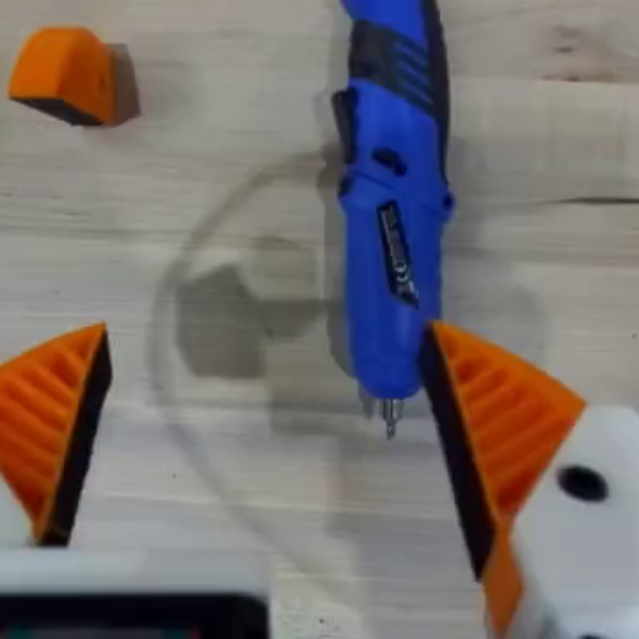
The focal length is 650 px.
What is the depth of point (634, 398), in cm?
35.0
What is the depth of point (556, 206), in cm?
33.6
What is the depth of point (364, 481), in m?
0.363
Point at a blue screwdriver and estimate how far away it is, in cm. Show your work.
Pixel: (393, 103)
Endpoints: (346, 220), (450, 215)
Apparent size = sqrt((450 - 346)^2 + (220 - 215)^2) = 104 px
Physical size: about 4.9 cm
Depth = focal length * physical size / apparent size = 650 * 4.9 / 104 = 30.6 cm
